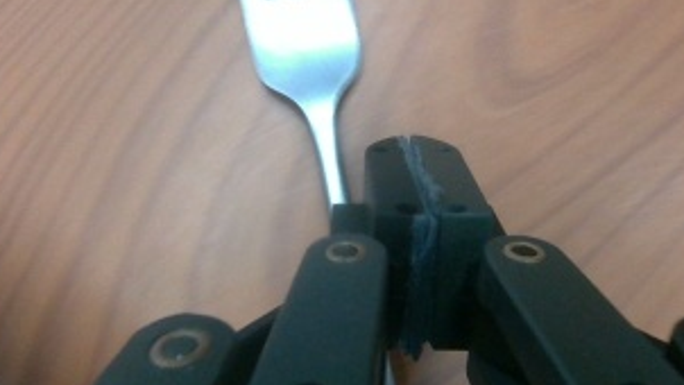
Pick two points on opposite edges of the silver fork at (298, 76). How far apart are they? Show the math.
Physical size ≈ 2.1 cm
Edges: (266, 83), (359, 65)
Apparent size = √((359 − 266)² + (83 − 65)²) = 95 px
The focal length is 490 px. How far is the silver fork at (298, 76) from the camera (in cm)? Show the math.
Distance from the camera = focal length × physical size / apparent size = 490 × 2.1 / 95 = 10.8 cm
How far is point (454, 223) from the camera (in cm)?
8.3
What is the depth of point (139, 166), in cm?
10.6
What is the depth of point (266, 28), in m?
0.11
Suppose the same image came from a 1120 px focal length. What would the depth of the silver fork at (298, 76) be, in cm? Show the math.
Distance from the camera = focal length × physical size / apparent size = 1120 × 2.1 / 95 = 24.8 cm
